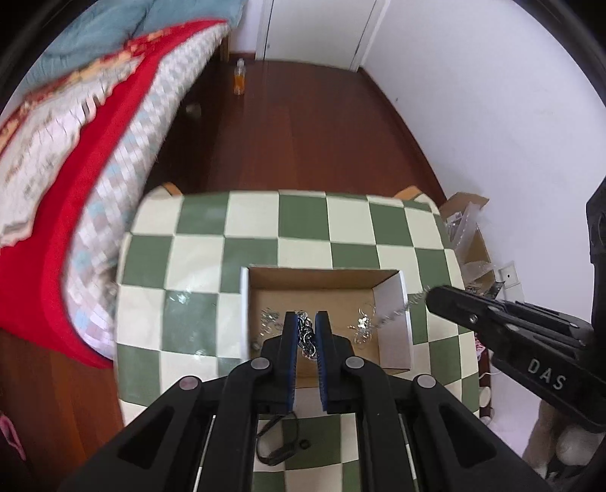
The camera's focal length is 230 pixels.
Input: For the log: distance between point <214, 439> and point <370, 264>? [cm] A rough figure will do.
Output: 31 cm
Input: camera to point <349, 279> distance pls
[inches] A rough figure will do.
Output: 11 in
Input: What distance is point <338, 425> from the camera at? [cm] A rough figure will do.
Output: 23 cm
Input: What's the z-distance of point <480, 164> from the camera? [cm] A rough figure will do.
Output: 74 cm
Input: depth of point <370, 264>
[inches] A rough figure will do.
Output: 13 in
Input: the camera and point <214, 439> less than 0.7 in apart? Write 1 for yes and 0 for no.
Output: 0
